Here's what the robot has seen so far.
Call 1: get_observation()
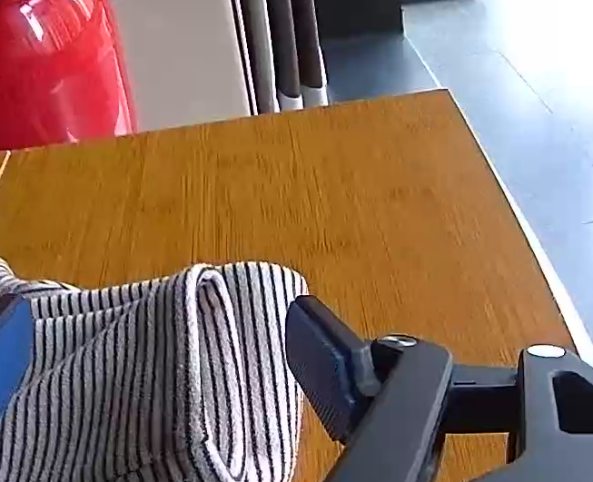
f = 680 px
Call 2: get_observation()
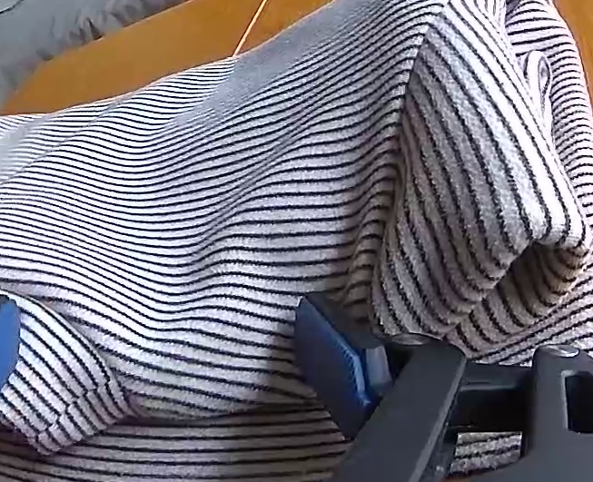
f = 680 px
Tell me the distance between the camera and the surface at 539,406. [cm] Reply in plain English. I'd estimate 8.0 cm.
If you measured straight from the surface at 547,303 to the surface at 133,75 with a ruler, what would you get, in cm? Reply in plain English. Close to 36.7 cm.
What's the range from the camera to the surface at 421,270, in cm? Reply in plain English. It's 12.0 cm away.
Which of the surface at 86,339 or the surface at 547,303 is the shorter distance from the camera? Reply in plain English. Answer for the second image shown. Closer: the surface at 547,303
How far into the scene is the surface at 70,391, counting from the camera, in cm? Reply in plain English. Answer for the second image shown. That's 13.9 cm.
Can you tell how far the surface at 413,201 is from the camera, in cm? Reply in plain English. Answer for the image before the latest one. Roughly 31.4 cm from the viewpoint.
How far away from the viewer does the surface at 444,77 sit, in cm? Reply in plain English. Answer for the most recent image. Estimated at 12.5 cm.
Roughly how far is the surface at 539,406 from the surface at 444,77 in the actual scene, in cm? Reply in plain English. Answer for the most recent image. Best guess: 6.8 cm.
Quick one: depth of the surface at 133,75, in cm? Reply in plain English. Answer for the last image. It's about 43.1 cm away.
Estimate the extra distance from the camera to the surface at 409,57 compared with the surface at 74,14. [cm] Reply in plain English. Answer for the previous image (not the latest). Around 85.6 cm, I think.
